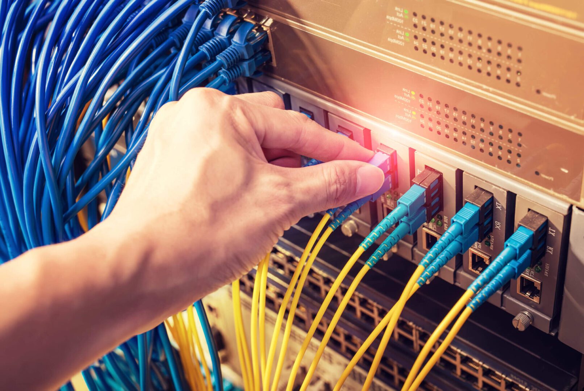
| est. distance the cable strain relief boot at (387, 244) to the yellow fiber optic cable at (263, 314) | 81 mm. |
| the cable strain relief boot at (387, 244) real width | 6 mm. |
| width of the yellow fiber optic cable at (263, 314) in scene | 3 mm. |
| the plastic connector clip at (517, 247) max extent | 55 mm. |
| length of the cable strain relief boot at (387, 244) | 32 mm. |
